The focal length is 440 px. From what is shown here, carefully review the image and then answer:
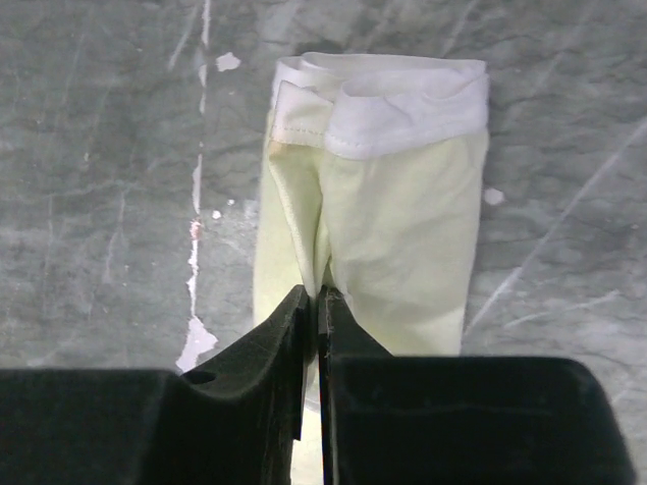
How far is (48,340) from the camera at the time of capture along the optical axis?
22.5cm

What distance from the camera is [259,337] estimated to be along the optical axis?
0.100m

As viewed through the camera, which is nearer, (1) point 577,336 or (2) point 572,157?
(2) point 572,157

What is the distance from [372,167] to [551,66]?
0.244ft

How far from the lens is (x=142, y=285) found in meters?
0.205

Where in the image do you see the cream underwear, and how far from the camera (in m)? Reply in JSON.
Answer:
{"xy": [393, 244], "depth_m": 0.147}

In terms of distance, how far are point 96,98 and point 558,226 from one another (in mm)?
189

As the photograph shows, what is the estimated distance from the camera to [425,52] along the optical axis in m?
0.154

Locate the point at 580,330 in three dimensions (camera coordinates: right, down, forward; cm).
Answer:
(10.9, 3.7, 18.4)

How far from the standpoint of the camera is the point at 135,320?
0.213 m

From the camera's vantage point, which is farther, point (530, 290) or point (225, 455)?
point (530, 290)

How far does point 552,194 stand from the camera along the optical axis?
0.542 ft

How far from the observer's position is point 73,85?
17.5 centimetres

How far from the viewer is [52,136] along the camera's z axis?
0.604ft

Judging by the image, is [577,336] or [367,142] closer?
[367,142]

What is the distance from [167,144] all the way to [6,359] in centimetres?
15.4

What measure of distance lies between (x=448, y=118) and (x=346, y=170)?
3.4cm

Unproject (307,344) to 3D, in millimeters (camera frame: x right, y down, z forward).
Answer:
(-5, 30, 130)
